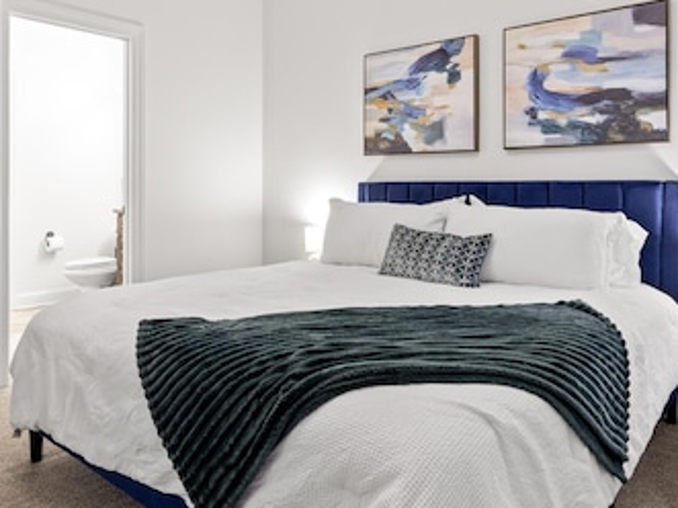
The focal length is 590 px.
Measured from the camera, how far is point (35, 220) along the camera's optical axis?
5729 mm

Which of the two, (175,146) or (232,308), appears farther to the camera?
(175,146)

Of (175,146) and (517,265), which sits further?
(175,146)

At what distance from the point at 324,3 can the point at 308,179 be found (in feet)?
4.30

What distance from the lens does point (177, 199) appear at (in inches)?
166

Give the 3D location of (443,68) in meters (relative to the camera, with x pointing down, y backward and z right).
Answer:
(-1.17, -3.60, 0.66)

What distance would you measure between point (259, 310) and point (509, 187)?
1.79 m

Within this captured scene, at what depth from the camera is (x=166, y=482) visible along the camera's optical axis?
162 cm

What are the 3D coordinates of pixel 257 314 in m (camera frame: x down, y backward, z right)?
(0.21, -2.12, -0.28)

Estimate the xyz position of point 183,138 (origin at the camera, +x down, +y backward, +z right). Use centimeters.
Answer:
(-84, -423, -111)

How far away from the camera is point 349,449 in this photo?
1.19 meters

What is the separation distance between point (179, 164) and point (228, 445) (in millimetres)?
3146

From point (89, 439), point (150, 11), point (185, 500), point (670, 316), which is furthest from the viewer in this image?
point (150, 11)

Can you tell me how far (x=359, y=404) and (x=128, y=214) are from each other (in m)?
3.16

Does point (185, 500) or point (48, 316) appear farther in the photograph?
point (48, 316)

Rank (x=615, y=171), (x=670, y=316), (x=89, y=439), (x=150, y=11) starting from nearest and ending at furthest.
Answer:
1. (x=89, y=439)
2. (x=670, y=316)
3. (x=615, y=171)
4. (x=150, y=11)

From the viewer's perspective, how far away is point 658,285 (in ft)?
9.31

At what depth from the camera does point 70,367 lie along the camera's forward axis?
2010 mm

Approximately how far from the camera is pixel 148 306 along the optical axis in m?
2.21

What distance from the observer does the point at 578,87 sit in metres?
3.05

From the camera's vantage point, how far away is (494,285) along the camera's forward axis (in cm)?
274

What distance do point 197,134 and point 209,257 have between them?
3.01ft

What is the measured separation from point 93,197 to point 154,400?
5026mm
